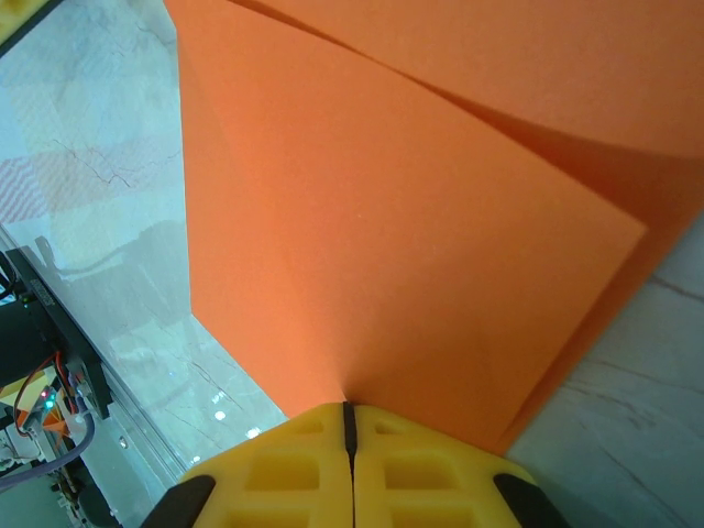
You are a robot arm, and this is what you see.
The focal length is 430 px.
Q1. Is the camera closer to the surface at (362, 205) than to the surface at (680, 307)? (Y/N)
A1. N

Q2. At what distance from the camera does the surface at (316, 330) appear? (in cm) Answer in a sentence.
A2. The camera is 8.9 cm from the surface at (316, 330).

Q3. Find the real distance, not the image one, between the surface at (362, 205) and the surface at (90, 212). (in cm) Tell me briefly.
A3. Around 16.3 cm, point to point.

